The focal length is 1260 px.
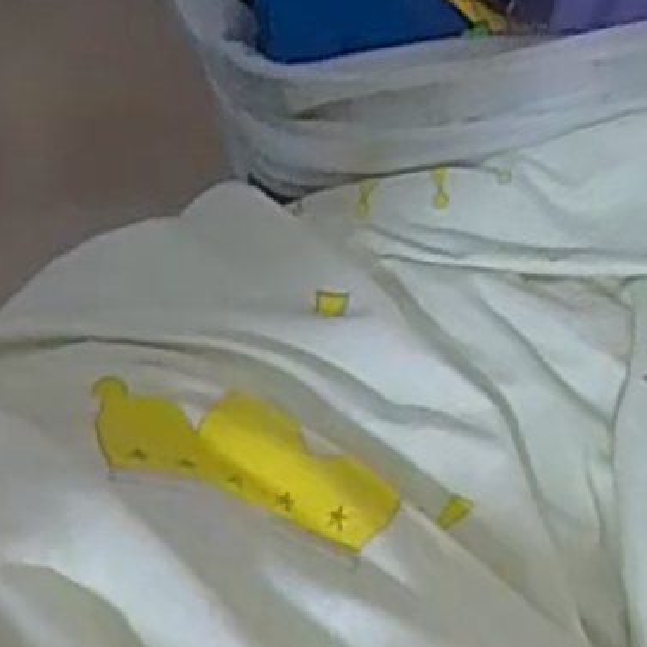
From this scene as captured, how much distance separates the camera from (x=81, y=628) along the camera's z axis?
1.199 ft

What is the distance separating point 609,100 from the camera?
2.246 ft

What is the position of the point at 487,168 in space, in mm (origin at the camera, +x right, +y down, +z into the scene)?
(93, -88, 709)

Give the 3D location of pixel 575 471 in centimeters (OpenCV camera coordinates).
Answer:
(11.6, 6.8, 57.1)

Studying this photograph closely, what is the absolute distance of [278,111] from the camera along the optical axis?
0.709 m

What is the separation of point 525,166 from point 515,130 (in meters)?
0.022

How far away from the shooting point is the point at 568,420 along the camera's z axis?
1.932 ft

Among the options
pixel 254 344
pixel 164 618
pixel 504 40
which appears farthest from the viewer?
pixel 504 40

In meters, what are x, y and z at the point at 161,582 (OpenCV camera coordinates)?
(-0.048, 0.078, 0.383)

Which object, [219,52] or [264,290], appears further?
[219,52]

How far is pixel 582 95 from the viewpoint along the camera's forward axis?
2.230ft

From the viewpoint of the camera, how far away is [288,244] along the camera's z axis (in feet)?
2.102

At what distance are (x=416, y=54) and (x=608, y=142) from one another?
11.8 centimetres

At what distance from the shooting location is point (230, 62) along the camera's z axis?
0.688m

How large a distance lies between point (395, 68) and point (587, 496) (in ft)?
0.830

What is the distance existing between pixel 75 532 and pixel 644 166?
0.415 metres

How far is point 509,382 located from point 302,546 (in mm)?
185

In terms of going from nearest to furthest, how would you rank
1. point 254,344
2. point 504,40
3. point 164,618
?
1. point 164,618
2. point 254,344
3. point 504,40

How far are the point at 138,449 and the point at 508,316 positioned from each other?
0.753ft

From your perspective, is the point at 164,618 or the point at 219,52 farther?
the point at 219,52

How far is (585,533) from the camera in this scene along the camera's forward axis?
0.547 m

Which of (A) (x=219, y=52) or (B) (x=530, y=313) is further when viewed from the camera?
(A) (x=219, y=52)

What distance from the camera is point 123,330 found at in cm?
58.0
